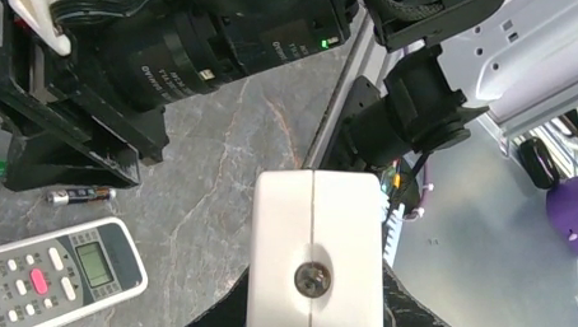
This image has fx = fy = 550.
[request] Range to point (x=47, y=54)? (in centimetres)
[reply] around 22.6 cm
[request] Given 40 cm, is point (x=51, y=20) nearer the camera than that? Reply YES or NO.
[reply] YES
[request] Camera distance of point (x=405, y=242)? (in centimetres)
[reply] around 57.7 cm
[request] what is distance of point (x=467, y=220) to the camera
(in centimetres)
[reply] around 68.0 cm
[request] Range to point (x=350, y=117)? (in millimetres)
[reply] around 587 mm
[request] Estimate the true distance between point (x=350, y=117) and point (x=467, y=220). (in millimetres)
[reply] around 222 mm
